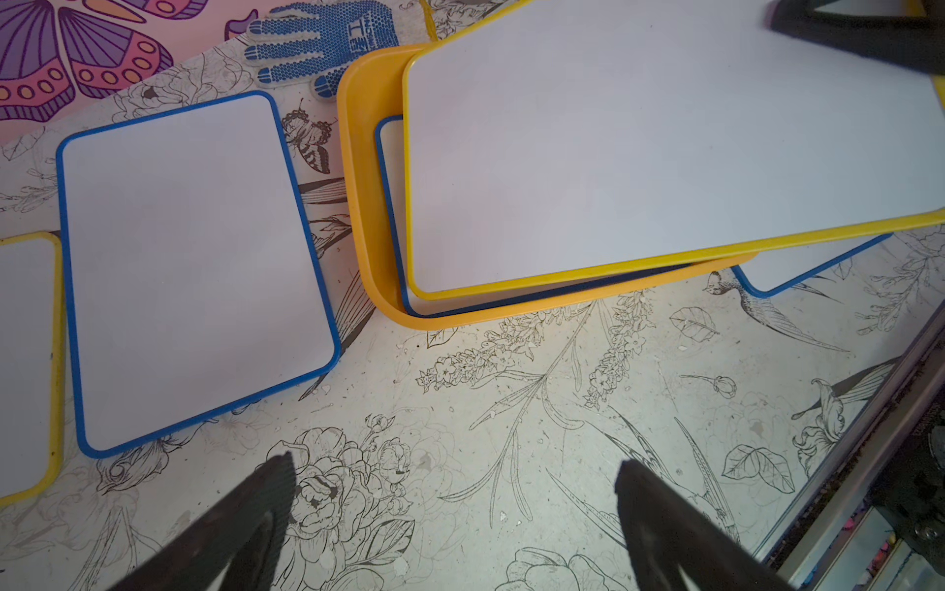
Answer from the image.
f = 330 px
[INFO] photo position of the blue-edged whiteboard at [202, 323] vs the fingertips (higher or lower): higher
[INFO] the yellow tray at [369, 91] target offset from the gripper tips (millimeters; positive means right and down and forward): [-84, -103, +301]
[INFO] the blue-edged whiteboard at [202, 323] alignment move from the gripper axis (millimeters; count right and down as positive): [-227, +71]
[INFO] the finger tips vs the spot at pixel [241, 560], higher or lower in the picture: higher
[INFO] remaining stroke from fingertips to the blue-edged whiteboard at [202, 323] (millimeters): 189
